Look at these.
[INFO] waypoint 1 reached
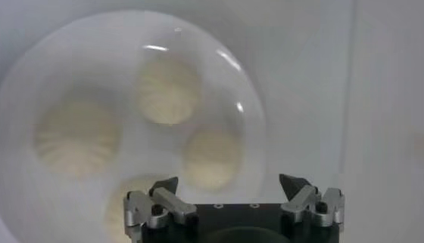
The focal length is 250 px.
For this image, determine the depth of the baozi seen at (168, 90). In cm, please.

32.0

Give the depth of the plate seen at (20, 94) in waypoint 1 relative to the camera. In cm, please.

25.2

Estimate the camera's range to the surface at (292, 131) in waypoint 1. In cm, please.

41.0

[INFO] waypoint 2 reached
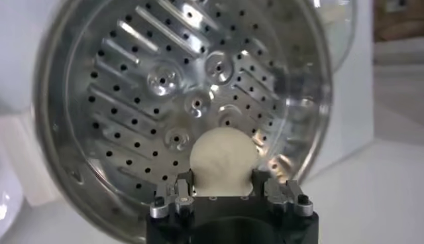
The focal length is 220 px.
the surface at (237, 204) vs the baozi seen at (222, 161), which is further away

baozi seen at (222, 161)

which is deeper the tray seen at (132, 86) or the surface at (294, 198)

tray seen at (132, 86)

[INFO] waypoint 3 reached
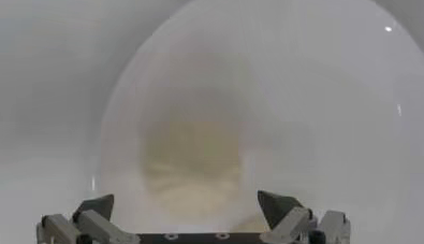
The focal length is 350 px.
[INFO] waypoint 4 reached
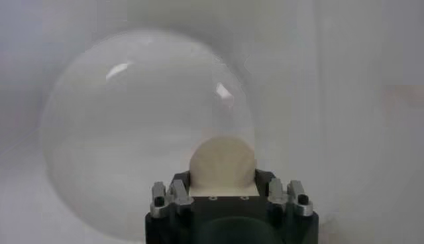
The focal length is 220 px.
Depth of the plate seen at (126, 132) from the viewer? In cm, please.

33.0

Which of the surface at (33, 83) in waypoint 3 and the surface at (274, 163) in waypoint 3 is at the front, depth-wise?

surface at (33, 83) in waypoint 3

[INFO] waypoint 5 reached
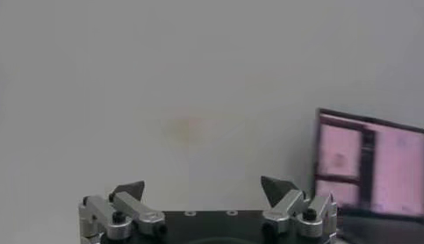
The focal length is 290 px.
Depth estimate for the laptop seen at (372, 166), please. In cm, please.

75.4

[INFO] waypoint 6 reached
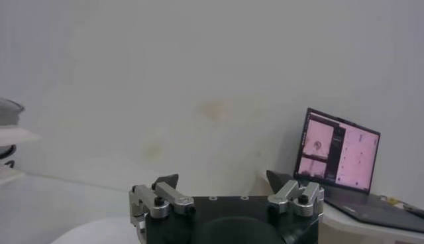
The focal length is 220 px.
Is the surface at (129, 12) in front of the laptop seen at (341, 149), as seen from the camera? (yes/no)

Yes.

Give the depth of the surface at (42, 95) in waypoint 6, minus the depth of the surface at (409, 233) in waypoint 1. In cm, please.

11.5

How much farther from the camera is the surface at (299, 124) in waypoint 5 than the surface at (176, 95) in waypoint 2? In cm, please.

51.6

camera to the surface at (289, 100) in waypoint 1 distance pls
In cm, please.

40.8

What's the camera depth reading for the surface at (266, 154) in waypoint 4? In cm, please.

42.4

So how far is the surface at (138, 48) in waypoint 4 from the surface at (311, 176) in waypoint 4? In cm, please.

41.6

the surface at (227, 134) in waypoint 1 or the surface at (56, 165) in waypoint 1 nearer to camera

surface at (56, 165) in waypoint 1

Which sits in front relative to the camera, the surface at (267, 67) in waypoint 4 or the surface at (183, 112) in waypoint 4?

surface at (183, 112) in waypoint 4

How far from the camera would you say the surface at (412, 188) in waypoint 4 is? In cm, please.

34.7

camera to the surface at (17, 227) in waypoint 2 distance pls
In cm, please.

34.6

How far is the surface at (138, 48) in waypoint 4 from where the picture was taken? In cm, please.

32.0

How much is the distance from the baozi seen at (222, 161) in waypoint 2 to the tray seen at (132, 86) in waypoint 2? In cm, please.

12.8

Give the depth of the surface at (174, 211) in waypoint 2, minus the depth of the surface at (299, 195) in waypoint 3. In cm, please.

-17.2

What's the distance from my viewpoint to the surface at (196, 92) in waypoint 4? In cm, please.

36.5

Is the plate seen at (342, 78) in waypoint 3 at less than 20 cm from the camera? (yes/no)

No.

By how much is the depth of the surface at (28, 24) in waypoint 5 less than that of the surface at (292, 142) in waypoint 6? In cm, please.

20.7

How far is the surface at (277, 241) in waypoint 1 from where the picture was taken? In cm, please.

13.0

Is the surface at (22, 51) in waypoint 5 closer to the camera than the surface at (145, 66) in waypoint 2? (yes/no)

No.

